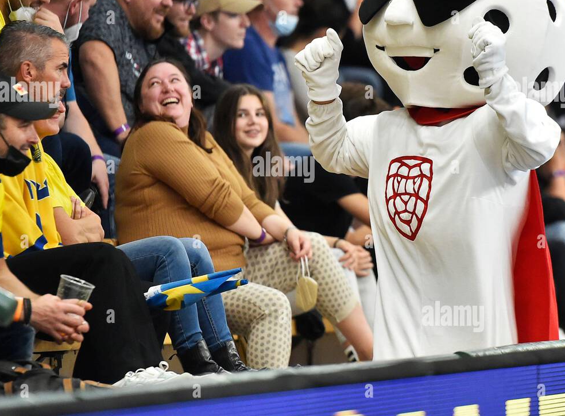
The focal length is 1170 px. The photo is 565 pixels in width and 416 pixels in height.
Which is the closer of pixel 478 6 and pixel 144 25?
pixel 478 6

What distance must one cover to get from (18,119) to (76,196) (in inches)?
37.8

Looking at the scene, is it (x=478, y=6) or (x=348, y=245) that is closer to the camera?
(x=478, y=6)

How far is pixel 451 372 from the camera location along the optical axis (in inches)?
135

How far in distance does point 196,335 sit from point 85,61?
4.82 feet

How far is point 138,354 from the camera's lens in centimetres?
375

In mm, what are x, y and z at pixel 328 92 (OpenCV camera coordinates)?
(157, -399, 4019)

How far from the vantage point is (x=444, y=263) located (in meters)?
3.87

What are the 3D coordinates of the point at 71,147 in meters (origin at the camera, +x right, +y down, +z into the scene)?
(-0.81, -0.23, 4.50)

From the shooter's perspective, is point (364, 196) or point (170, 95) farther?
point (364, 196)

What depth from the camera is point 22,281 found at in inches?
149

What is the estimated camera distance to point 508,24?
3.90m

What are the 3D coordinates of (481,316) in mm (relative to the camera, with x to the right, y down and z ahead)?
(655, 358, 3848)

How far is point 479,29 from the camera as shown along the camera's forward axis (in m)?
3.64

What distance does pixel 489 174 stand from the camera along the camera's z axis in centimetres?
382

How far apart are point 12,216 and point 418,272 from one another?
1382 millimetres

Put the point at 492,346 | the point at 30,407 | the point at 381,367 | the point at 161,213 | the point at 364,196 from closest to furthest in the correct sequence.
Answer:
the point at 30,407 → the point at 381,367 → the point at 492,346 → the point at 161,213 → the point at 364,196

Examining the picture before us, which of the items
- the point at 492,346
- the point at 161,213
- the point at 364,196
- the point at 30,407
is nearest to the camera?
the point at 30,407

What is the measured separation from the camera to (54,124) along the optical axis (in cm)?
408

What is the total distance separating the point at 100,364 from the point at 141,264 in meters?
0.62

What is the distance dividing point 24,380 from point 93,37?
2.09m

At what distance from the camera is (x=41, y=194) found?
4110mm

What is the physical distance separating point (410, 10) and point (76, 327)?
59.1 inches
